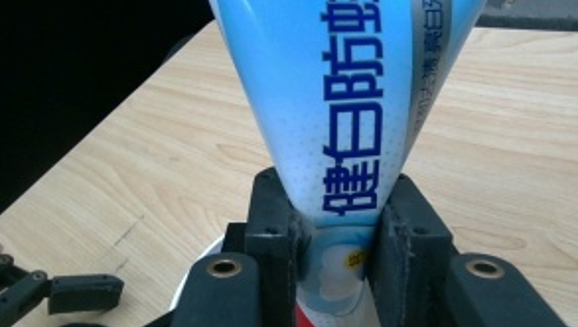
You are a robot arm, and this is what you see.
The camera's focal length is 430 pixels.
Depth-wise, of the point at (338,186) and the point at (144,54), the nearer is the point at (338,186).
Looking through the camera, the point at (397,229) is about 0.078 m away.
The point at (225,18) has a depth from the camera of 0.070 m.
Depth-wise, of the point at (561,16) and the point at (131,158), the nearer is the point at (131,158).
From the lens, the point at (255,34) is about 0.068 m away.
